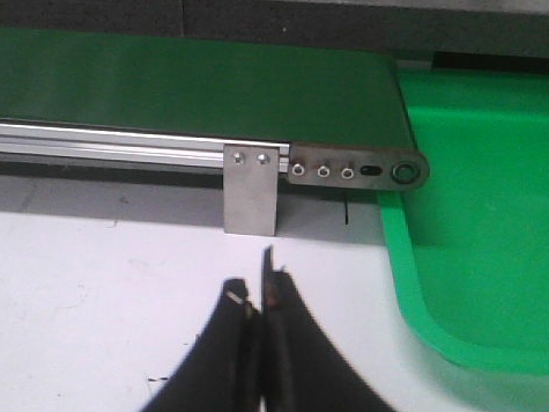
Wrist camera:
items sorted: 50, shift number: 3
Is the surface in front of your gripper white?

Yes, the surface in front of the gripper is white.

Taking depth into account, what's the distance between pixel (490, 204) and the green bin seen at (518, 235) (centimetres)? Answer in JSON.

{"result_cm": 3.4}

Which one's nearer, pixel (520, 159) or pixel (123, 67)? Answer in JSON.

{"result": "pixel (123, 67)"}

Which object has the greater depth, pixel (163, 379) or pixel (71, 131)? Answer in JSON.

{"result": "pixel (71, 131)"}

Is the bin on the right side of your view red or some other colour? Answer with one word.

Green

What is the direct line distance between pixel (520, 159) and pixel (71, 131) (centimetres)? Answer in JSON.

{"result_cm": 34.2}

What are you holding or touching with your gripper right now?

My gripper doesn't appear to be holding or touching anything.

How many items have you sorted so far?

50 items

